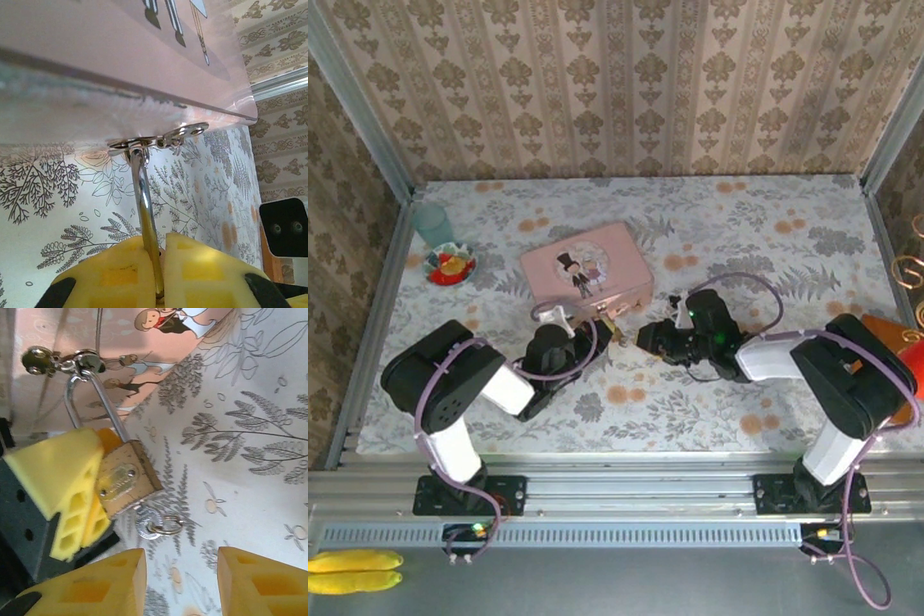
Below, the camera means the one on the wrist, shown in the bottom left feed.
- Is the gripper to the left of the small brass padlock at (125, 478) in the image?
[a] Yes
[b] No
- [b]
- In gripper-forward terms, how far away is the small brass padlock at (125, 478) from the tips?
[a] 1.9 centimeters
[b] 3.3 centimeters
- [b]
